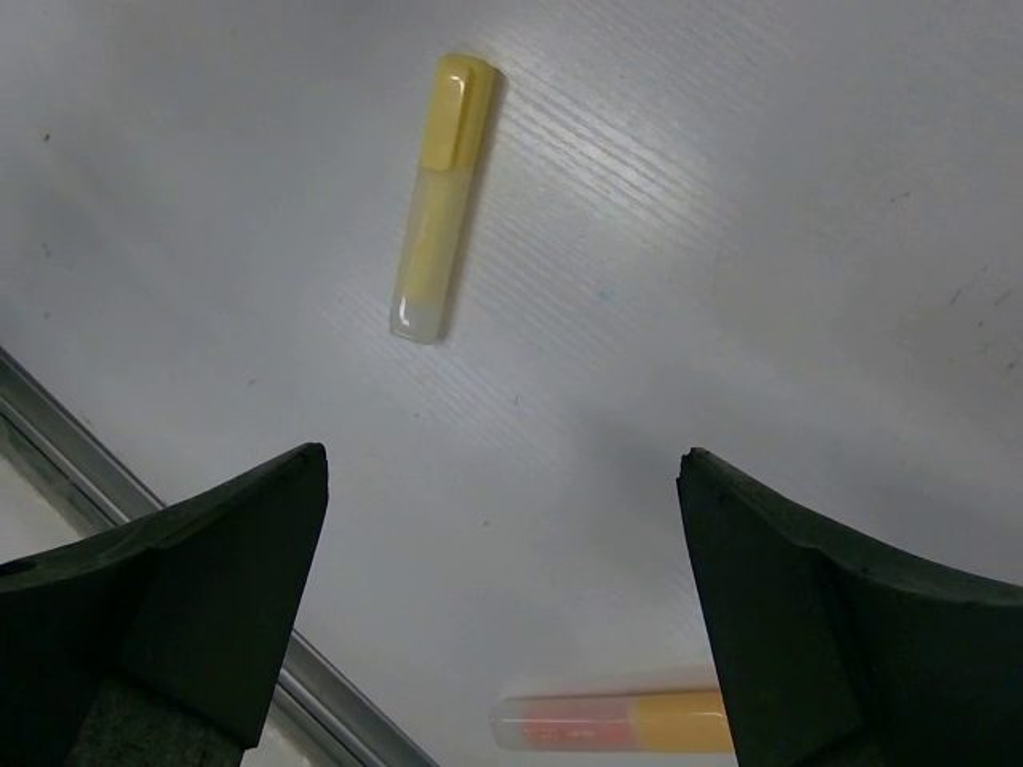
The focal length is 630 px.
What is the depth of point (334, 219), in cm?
29.1
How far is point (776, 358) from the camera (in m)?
0.234
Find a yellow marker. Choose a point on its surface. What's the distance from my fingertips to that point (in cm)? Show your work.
Where the fingertips would meet: pixel (500, 459), depth ≈ 14.9 cm
Yellow marker: pixel (443, 195), depth ≈ 25.6 cm
Ahead = object depth - fingertip depth = 25.6 - 14.9 = 10.7 cm
Right of the fingertips ≈ -2.8 cm
Down from the fingertips ≈ -9.4 cm
Total distance = sqrt(ahead^2 + right^2 + down^2) = sqrt(10.7^2 + (-2.8)^2 + (-9.4)^2) = 14.5 cm
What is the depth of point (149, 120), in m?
0.321
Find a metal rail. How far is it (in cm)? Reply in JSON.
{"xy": [123, 489], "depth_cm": 38.6}
